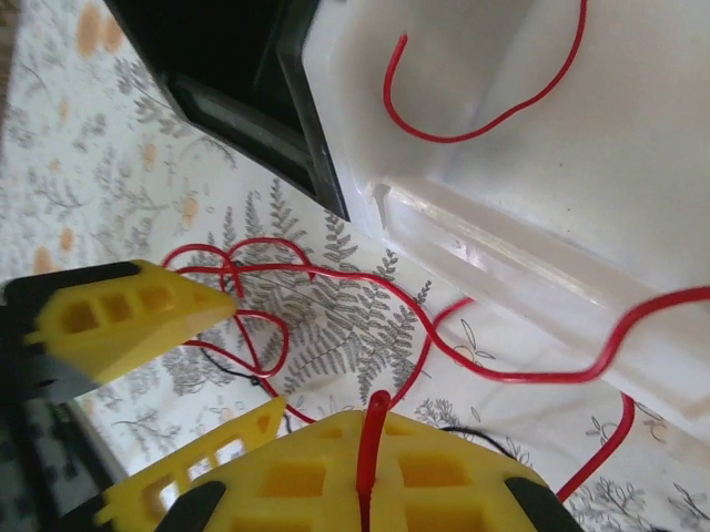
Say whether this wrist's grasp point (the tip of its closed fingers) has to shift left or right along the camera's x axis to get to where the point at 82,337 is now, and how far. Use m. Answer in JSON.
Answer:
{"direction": "left", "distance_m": 0.084}

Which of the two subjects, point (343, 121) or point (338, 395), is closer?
point (343, 121)

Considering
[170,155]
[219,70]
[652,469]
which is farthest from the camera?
[170,155]

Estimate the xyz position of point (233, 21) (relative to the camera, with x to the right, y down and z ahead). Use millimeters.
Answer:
(-56, -109, 192)

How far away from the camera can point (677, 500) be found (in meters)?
0.125

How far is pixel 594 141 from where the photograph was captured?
13.4 cm

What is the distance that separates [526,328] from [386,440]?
3.55 inches

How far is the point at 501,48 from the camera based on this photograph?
13.8cm

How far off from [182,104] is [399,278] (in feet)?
0.408

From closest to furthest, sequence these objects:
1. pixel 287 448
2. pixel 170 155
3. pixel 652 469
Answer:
pixel 287 448 < pixel 652 469 < pixel 170 155

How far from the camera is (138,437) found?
0.289 metres

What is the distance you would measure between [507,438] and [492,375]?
2.3 centimetres

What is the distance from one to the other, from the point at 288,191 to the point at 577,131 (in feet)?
0.418

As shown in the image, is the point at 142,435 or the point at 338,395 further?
the point at 142,435

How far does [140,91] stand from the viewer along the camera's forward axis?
286 mm

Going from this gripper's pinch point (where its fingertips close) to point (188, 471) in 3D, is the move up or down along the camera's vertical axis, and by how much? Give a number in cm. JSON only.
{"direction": "down", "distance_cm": 2.6}

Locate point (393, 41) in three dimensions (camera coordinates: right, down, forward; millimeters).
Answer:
(8, -51, 98)

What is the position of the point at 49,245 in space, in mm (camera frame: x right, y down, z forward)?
(-266, -17, 368)

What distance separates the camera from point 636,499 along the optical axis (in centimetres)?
13.0

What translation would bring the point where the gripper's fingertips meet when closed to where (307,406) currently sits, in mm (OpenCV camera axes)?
(-25, 31, 112)

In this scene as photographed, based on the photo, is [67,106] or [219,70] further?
[67,106]

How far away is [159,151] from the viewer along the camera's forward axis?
0.273 m

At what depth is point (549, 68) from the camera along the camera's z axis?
14.0 cm

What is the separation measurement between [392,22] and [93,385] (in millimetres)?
161

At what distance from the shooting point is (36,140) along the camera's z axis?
15.12 inches

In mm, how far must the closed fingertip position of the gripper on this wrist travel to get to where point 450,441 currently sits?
24

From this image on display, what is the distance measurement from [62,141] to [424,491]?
16.14 inches
